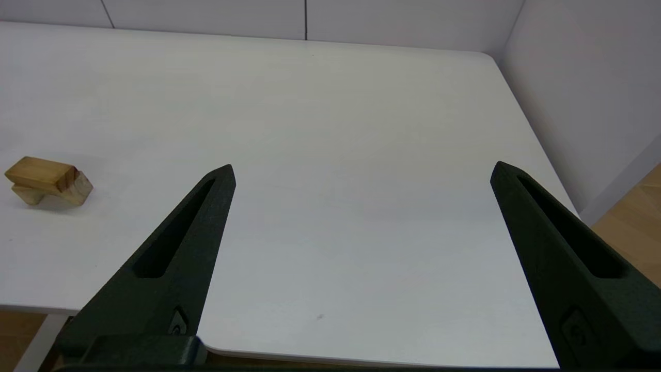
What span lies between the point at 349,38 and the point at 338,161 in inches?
14.12

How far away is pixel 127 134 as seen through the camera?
442 millimetres

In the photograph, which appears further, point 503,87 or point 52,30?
point 52,30

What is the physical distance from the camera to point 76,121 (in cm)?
45.8

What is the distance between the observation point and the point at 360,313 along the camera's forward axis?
0.281m

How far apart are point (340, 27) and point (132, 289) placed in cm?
66.4

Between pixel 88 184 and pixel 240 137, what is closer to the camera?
pixel 88 184

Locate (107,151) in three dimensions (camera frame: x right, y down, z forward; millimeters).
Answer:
(-282, -48, 416)

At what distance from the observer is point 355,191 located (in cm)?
38.1

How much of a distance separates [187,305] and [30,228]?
1.192 ft

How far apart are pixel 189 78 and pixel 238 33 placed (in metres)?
0.183

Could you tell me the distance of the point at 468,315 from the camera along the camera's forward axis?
282 millimetres

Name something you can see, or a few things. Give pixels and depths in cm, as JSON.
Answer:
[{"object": "paler arched block", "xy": [72, 190], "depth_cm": 34.2}]

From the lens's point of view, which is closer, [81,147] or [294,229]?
[294,229]

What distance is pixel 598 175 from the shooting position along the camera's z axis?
384mm

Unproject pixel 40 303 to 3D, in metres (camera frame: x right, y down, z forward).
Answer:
(-0.244, 0.095, 0.277)

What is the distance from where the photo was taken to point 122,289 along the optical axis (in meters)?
0.072

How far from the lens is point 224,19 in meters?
0.647
